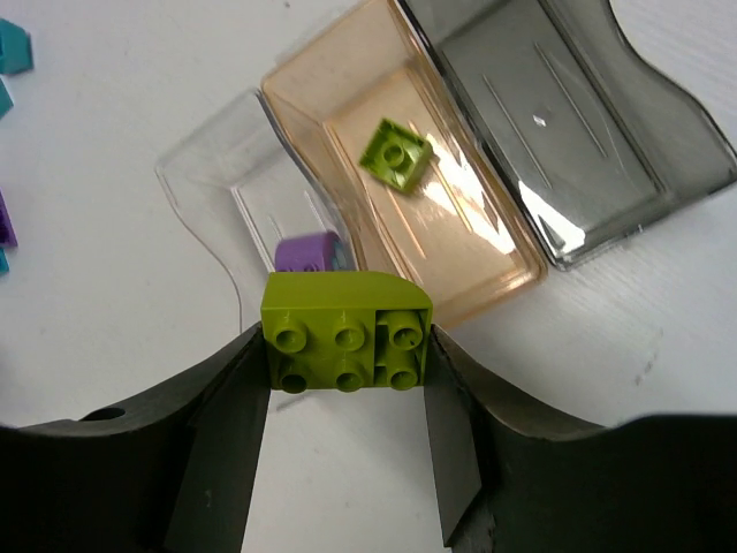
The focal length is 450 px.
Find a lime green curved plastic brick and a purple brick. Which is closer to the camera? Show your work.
Lime green curved plastic brick: at (347, 331), depth ≈ 13.0 cm
Purple brick: at (313, 252), depth ≈ 25.8 cm
Depths: 13.0 < 25.8
Closer: lime green curved plastic brick
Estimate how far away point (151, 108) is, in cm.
34.3
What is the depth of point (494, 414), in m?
0.077
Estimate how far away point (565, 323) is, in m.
0.257
